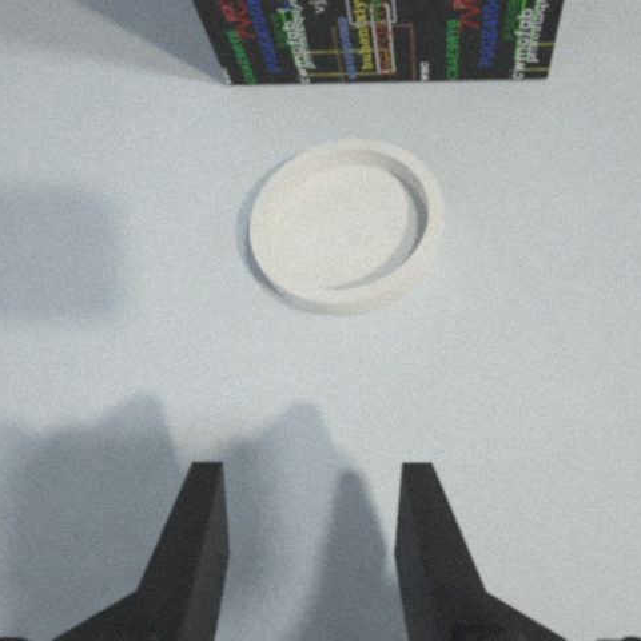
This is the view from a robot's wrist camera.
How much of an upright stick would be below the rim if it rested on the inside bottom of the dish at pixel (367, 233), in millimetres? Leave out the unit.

7

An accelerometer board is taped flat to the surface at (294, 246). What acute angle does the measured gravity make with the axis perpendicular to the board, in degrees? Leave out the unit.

0

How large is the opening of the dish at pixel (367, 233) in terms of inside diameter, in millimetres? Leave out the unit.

44

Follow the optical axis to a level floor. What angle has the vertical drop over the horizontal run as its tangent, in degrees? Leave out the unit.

63

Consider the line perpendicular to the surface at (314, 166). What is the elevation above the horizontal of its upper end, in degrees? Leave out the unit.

4

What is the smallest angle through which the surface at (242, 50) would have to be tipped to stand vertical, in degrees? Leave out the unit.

0

